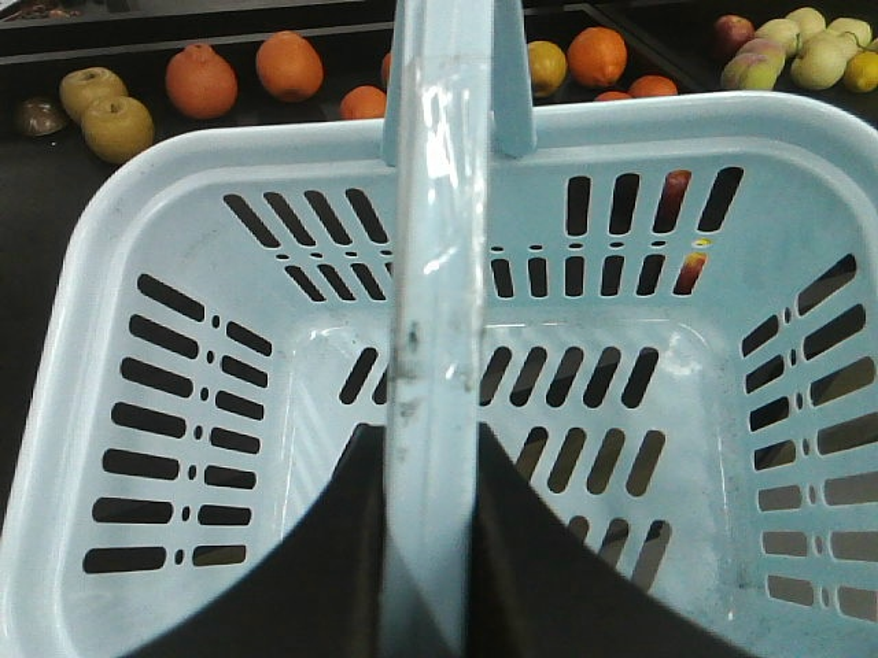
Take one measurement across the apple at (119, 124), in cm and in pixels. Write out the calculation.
Actual size ≈ 8.2 cm
Opposite edges: (88, 144), (146, 108)
Apparent size = √((146 - 88)² + (144 - 108)²) = 68 px
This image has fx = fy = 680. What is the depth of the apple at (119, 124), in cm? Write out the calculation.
Depth = focal length × actual size / apparent size = 680 × 8.2 / 68 = 82.0 cm
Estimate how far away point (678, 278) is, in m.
0.309
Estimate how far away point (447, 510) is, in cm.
9.1
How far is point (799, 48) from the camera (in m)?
1.106
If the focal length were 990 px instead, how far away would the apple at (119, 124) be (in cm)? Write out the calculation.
Depth = focal length × actual size / apparent size = 990 × 8.2 / 68 = 119.4 cm
